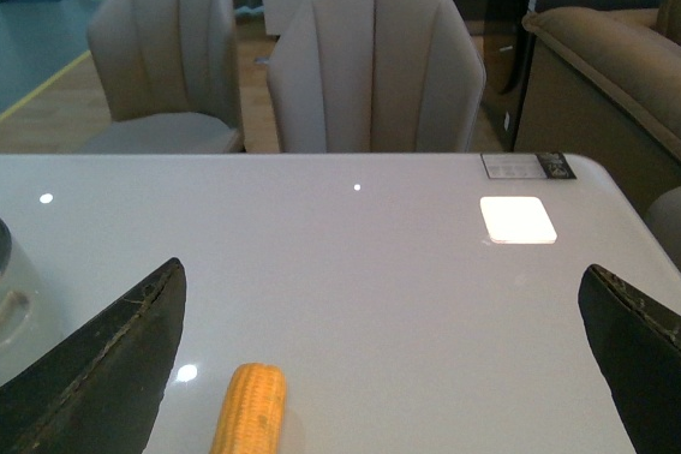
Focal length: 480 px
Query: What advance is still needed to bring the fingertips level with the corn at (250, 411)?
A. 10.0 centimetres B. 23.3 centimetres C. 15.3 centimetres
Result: C
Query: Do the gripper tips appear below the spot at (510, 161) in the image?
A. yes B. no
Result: A
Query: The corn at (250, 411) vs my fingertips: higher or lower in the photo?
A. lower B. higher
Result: A
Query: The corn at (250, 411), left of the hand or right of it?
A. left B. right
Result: A
